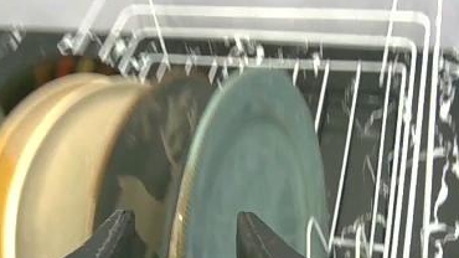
Vertical direction in the photo, the rack at column 354, row 34 to the plate at column 254, row 160: down.
For the rack at column 354, row 34 to get to the plate at column 254, row 160, it must be dragged across the image to the left.
the rack at column 354, row 34 is the destination; in depth from the camera, the plate at column 254, row 160 goes farther
